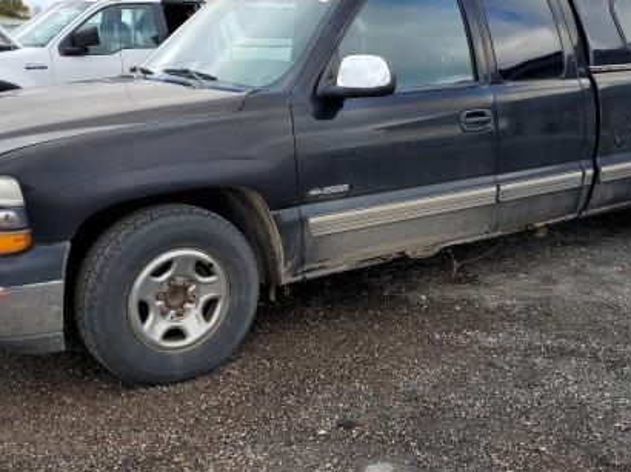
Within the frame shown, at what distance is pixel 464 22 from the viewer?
4.29 meters

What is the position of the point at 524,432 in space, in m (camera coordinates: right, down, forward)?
(0.84, 0.79, 3.10)

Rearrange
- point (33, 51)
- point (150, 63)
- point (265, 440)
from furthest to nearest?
point (33, 51) > point (150, 63) > point (265, 440)

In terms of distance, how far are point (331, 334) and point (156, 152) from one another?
4.65 ft

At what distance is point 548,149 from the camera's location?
4.62 meters

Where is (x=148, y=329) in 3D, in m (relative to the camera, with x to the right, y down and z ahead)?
(-0.72, 0.41, 3.39)

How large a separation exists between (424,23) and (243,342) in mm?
1972

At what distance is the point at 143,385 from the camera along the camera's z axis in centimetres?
348

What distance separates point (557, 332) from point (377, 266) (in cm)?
147

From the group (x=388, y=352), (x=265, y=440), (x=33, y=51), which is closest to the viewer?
(x=265, y=440)

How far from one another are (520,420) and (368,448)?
0.67 m

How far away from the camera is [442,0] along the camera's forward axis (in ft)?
13.9

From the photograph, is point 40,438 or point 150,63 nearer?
point 40,438

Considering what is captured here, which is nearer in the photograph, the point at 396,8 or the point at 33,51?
the point at 396,8

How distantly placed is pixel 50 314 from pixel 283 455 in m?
1.10

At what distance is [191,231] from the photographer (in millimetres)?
3400

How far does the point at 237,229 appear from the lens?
11.9 feet

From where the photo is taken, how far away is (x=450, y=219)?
14.0ft

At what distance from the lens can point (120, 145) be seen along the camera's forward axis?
3.23 metres

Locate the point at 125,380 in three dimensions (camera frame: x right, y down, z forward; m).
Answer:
(-0.83, 0.63, 3.45)

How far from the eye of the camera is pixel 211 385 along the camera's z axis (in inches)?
139

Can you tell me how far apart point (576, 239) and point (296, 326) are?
9.14 ft

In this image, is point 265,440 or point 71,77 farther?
point 71,77
